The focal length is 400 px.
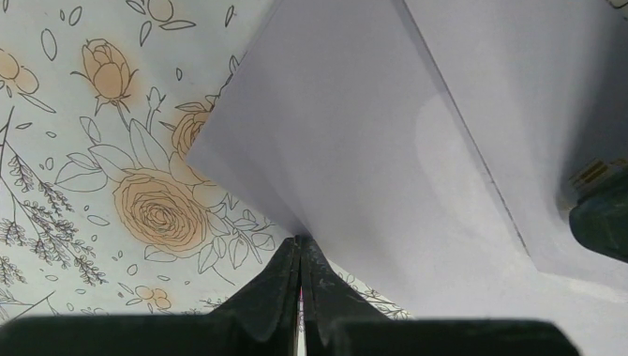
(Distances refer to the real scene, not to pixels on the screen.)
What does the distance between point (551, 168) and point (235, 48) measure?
0.318ft

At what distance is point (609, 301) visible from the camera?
0.447 ft

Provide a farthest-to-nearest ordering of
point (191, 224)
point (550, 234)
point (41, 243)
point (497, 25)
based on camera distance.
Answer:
point (41, 243) → point (191, 224) → point (550, 234) → point (497, 25)

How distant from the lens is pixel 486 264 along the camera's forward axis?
5.44 inches

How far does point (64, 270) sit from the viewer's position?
0.614ft

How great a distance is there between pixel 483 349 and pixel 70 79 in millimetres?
145

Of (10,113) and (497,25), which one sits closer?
(497,25)

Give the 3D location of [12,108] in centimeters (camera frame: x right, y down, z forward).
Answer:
(-10.9, -2.5, 14.3)

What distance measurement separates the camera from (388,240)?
14.1cm

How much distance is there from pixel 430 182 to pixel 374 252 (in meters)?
0.035

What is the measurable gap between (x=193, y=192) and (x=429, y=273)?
0.091 meters

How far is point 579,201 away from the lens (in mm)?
111

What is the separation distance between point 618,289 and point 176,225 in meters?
0.159

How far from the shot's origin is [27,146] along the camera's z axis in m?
0.151

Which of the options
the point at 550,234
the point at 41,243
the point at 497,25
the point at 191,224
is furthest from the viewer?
the point at 41,243

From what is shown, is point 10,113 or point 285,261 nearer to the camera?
point 285,261

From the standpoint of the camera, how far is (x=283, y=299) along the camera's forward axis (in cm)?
8.6

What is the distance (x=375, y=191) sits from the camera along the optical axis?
0.132 meters

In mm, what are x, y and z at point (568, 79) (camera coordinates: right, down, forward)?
(65, -25, 104)

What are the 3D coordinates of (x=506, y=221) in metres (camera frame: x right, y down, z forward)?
(0.061, 0.014, 0.128)

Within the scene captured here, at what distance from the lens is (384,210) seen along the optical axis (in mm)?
135

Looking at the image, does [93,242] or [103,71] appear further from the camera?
[93,242]
